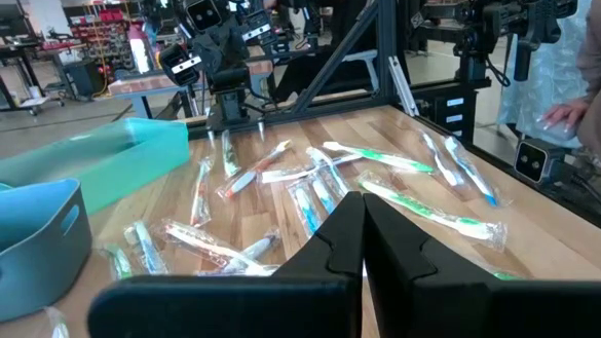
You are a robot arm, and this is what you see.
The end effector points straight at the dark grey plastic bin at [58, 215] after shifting 28.1 centimeters to the left and 11.1 centimeters down.
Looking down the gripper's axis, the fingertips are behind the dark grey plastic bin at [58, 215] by 18.8 centimeters.
